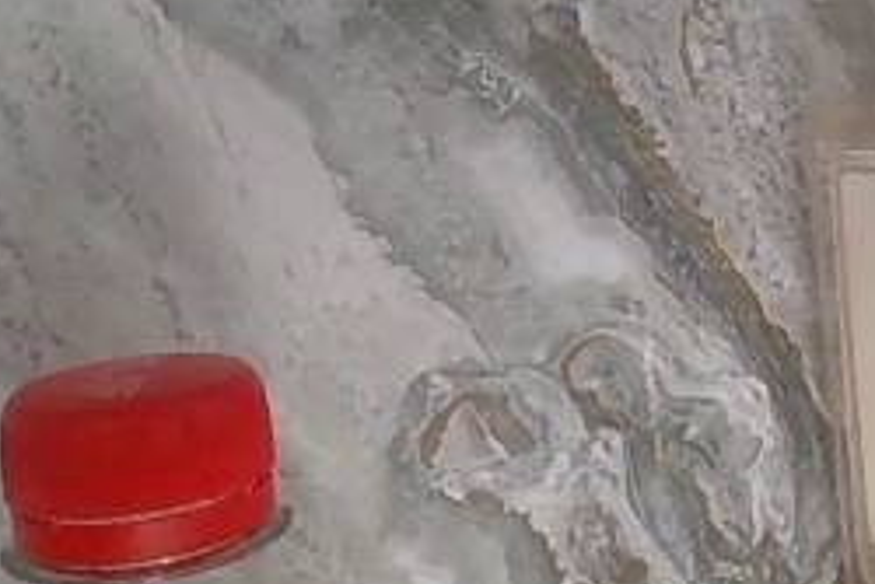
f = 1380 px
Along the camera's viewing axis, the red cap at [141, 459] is 14.3 centimetres out.
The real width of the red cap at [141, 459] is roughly 2.9 centimetres.
